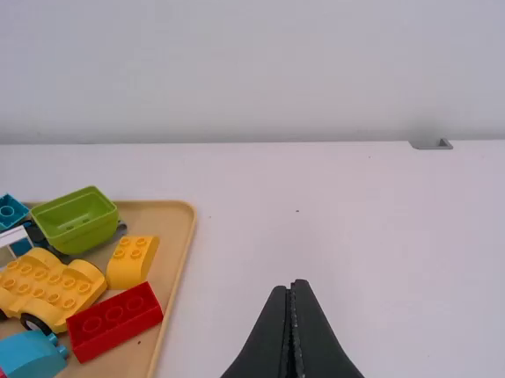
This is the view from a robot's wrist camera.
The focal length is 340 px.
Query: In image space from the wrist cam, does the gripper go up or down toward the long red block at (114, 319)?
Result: down
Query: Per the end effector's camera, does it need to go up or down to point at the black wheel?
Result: down
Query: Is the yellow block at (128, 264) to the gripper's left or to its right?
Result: left
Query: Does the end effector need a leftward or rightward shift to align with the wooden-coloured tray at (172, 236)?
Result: left
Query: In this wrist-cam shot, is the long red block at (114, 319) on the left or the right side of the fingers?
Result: left
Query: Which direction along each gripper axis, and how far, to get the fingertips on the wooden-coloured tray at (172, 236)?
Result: left by 12.9 cm, then down by 15.2 cm, then forward by 24.1 cm
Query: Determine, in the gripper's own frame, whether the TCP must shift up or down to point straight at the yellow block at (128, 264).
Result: down
